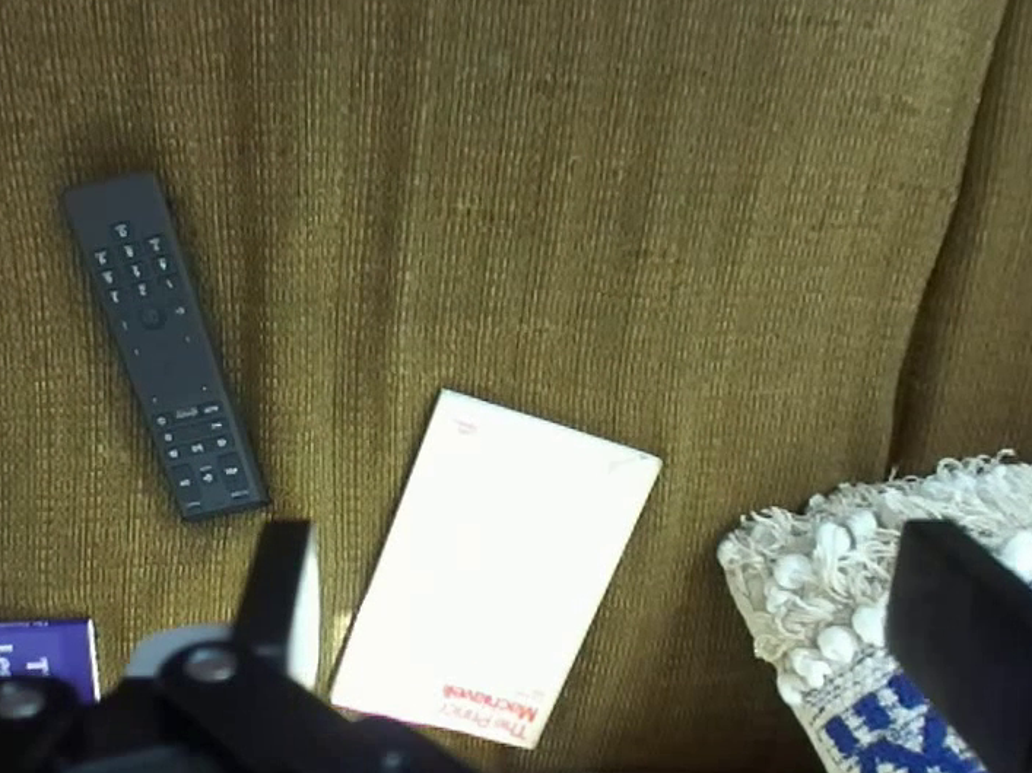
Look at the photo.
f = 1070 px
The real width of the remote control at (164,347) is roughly 4.4 cm.
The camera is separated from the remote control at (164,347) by 51.3 cm.
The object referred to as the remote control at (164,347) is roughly 17.4 cm long.
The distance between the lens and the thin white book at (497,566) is 58.1 cm.
